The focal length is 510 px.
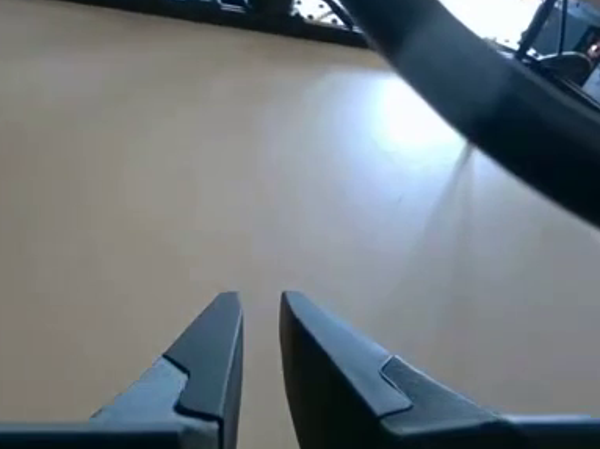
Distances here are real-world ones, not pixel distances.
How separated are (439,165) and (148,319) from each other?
0.298 meters

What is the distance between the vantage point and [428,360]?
27.1 centimetres

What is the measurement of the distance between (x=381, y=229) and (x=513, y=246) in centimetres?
10.0

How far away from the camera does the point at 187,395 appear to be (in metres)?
0.061

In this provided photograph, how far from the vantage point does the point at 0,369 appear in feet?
0.641

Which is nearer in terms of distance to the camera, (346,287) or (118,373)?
(118,373)

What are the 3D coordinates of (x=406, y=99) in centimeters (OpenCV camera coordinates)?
(10.6, -12.8, 54.2)

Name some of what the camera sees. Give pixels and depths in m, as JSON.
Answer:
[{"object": "worktop", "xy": [39, 158], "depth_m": 0.309}]

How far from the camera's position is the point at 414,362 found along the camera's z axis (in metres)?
0.267

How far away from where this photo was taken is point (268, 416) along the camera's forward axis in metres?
0.218

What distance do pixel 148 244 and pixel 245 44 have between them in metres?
0.346

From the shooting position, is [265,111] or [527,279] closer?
[527,279]

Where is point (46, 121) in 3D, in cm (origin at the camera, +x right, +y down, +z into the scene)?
(-18.1, -7.4, 34.3)

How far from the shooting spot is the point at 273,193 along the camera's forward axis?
35.0cm

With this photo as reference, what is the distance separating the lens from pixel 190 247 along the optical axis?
285mm

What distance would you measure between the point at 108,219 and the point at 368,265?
158 millimetres

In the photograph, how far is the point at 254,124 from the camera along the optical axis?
0.419 meters

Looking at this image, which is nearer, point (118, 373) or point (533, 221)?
point (118, 373)
